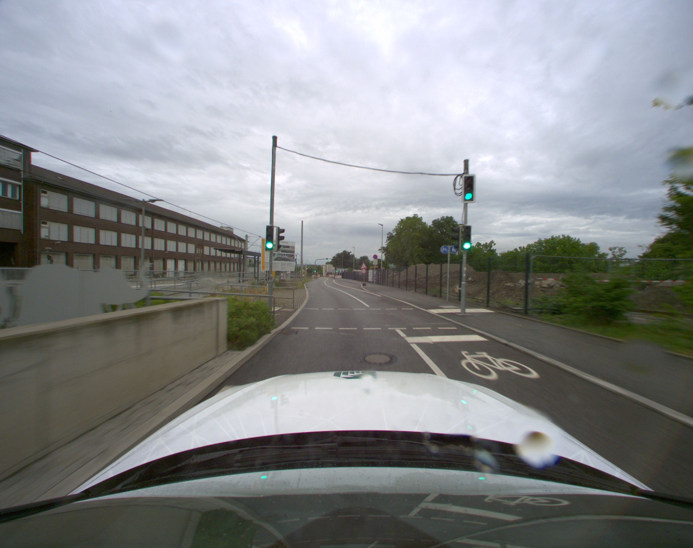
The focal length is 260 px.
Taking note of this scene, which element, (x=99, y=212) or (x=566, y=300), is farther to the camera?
(x=99, y=212)

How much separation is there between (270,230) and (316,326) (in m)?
3.96

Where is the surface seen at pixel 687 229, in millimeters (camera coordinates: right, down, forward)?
(11992, -1495, 9251)

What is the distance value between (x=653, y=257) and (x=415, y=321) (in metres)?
8.40

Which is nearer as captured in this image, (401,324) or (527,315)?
(401,324)

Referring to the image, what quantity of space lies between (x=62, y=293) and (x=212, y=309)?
2.78 m

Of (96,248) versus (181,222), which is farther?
(181,222)

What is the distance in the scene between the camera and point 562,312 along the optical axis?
8.48 metres

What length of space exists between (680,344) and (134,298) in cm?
1017

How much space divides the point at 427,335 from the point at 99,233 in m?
60.1

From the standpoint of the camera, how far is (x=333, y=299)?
15604mm

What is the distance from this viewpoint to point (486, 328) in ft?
21.8

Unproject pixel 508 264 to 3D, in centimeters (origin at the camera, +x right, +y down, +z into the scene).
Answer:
(584, -28, 965)

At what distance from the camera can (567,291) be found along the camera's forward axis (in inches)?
296

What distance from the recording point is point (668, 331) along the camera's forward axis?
236 inches

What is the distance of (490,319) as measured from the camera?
8.03m

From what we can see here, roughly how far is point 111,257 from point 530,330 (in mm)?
63545

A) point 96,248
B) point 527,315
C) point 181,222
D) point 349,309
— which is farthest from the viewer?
point 181,222

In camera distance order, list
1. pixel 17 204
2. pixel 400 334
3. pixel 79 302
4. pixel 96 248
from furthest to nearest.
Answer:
pixel 96 248 > pixel 17 204 > pixel 400 334 > pixel 79 302

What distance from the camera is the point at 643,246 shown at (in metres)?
9.95

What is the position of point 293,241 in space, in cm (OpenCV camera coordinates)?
(-596, -314, 2691)

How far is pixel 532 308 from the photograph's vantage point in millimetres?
8504

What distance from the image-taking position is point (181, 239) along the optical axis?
218 feet
